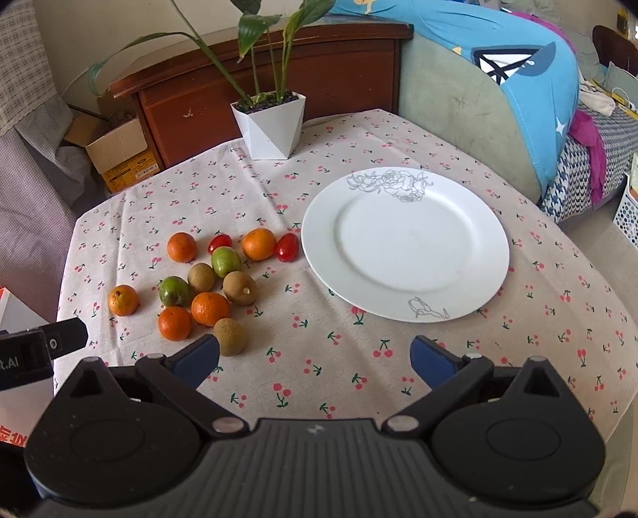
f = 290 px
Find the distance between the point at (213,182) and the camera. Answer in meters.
That's 0.386 m.
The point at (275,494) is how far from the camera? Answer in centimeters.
About 3.8 cm.
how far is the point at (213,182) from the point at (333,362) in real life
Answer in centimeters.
Close to 29.8 cm.
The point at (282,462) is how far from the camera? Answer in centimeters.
About 4.6 cm from the camera.
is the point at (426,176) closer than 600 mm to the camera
yep
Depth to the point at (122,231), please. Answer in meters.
Close to 0.335 m.
